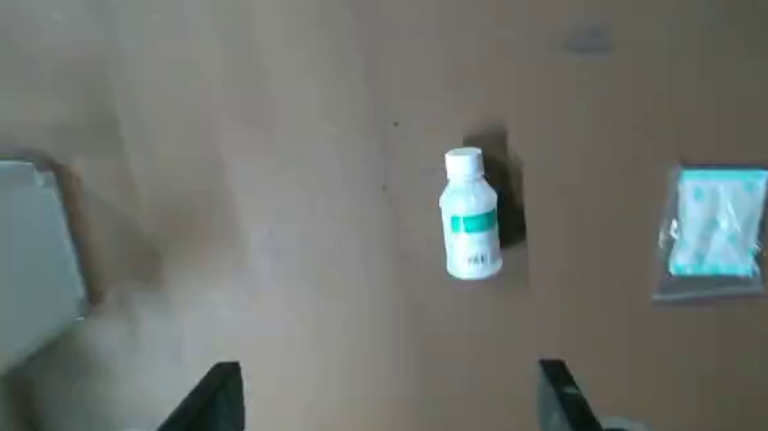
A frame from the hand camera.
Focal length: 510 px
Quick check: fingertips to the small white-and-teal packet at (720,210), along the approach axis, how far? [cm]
Roughly 25.5cm ahead of the tips.
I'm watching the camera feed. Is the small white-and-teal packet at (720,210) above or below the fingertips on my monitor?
In the picture, the small white-and-teal packet at (720,210) is above the fingertips.
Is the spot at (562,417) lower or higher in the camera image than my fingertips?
The spot at (562,417) is lower in the camera image.
